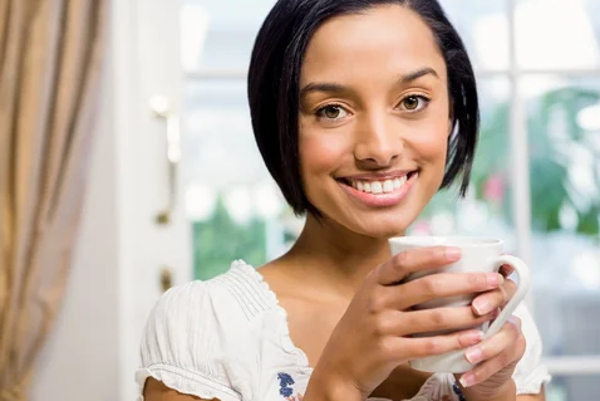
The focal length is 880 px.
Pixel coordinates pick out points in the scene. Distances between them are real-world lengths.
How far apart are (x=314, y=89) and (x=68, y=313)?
1230 mm

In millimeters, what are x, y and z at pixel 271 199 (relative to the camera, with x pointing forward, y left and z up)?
(2169, 70, 3)

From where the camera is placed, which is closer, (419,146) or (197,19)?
(419,146)

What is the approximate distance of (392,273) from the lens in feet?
2.61

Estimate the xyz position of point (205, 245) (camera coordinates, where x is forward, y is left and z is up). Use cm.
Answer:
(217, 24, -11)

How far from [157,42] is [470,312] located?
1.53 meters

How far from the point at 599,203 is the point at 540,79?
35 cm

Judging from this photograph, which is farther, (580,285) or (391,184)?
(580,285)

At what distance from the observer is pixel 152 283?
210 centimetres

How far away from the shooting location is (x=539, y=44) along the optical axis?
2201 mm

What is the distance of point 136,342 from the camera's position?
2.05m

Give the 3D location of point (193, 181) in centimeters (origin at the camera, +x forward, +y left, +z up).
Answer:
(218, 26, 5)

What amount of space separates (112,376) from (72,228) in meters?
0.35

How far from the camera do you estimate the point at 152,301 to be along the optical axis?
208 centimetres

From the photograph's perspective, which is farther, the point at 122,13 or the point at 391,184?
the point at 122,13

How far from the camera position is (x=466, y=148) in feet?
3.77

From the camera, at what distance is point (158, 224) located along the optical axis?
2.11 m

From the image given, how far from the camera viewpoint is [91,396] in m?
1.99

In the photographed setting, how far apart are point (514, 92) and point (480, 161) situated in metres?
0.19

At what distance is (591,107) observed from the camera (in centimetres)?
223

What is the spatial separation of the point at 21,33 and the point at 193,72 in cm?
42
